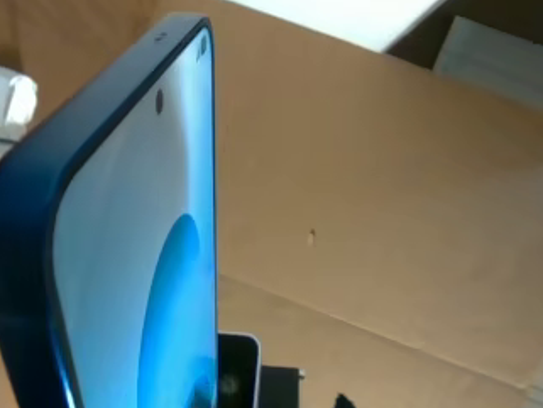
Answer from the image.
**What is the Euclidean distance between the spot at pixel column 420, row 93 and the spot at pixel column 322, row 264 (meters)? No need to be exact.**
0.30

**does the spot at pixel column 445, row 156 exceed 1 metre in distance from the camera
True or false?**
False.

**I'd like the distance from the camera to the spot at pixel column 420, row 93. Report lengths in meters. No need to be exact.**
0.86

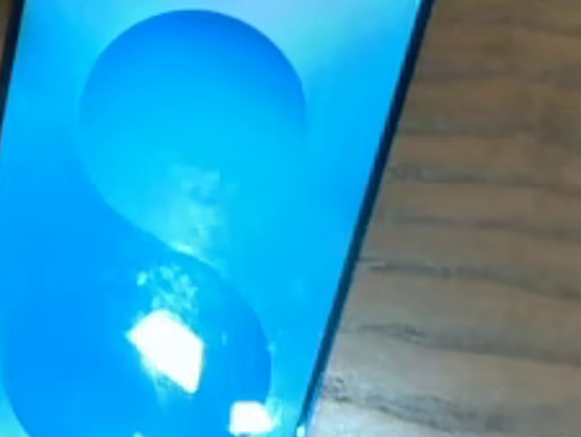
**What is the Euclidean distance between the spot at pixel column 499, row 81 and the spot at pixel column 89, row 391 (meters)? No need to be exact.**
0.11

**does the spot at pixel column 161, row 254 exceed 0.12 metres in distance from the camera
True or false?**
True.

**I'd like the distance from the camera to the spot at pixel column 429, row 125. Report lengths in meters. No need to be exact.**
0.17

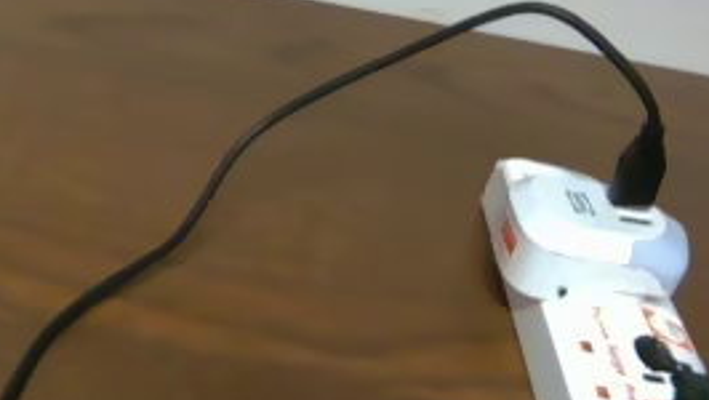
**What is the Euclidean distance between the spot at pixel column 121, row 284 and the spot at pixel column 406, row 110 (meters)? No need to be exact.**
0.23

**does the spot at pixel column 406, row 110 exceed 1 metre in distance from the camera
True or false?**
False.

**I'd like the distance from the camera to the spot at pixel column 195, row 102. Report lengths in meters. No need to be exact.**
0.46

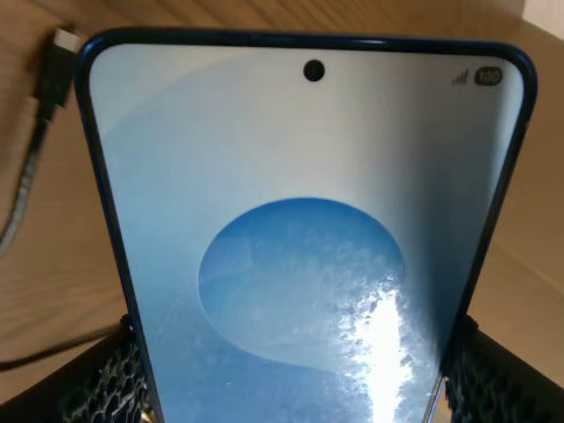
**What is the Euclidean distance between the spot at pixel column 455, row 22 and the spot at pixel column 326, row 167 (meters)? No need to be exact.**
0.54

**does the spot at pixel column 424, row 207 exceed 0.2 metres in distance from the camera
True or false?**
False.

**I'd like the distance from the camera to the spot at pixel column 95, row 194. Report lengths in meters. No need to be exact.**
0.23

